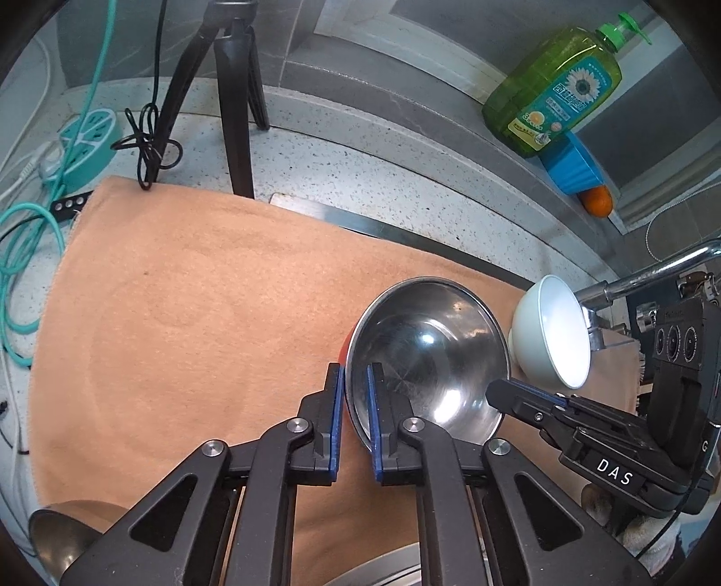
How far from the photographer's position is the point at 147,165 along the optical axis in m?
0.16

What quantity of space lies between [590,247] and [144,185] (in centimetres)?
64.7

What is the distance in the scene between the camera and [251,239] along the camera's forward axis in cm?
18.2

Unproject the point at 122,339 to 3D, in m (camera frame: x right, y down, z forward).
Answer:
(-0.151, 0.026, 0.131)

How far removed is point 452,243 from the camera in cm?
29.8

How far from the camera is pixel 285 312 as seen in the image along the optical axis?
0.18 meters

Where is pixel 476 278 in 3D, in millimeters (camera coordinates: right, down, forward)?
(114, -19, 245)

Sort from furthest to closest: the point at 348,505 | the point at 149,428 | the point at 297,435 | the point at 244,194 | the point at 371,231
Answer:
the point at 371,231 > the point at 244,194 > the point at 348,505 > the point at 149,428 > the point at 297,435

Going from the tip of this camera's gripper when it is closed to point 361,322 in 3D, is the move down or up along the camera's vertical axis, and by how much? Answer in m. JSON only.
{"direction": "up", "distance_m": 0.024}

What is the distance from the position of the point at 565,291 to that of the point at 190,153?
0.41 m

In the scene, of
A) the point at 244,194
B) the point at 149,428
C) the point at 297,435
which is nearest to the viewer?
the point at 297,435

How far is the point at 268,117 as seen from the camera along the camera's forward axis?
0.25 metres

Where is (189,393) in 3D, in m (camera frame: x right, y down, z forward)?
(-0.101, 0.057, 0.140)

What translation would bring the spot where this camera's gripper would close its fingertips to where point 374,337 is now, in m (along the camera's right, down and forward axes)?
(0.010, -0.013, 0.024)

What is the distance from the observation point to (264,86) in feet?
0.71

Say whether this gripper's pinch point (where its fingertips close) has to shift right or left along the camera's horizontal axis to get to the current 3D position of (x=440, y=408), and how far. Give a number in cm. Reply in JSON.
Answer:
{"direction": "right", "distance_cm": 5.7}

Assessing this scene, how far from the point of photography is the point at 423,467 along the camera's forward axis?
62mm

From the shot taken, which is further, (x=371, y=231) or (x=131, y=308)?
(x=371, y=231)

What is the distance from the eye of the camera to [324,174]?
0.27 metres

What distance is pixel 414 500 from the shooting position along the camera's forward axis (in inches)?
6.44

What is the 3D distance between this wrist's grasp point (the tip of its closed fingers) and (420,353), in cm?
6.4

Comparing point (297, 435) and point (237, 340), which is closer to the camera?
point (297, 435)

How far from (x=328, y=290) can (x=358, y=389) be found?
0.08 metres

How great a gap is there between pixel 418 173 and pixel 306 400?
1.000 ft

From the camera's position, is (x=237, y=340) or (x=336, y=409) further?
(x=237, y=340)

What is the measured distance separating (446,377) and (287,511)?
0.492ft

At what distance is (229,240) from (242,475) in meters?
0.16
